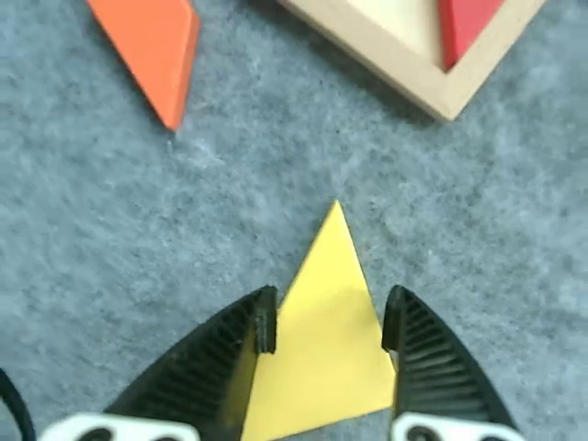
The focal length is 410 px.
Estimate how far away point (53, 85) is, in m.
0.13
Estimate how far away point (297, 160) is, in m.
0.13
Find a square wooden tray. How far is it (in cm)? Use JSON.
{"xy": [392, 36], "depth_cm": 11.8}
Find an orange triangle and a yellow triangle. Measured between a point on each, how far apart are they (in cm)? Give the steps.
Orange triangle: at (152, 32), depth: about 12.0 cm
Yellow triangle: at (329, 372), depth: about 12.8 cm
Offset in the image plane: about 11.3 cm
Depth offset = 12.8 - 12.0 = 0.8 cm
Total distance = sqrt(offset in the image plane^2 + depth offset^2) = sqrt(11.3^2 + 0.8^2) = 11.3 cm
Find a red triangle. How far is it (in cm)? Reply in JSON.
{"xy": [464, 17], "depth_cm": 11.5}
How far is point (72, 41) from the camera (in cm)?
13.0
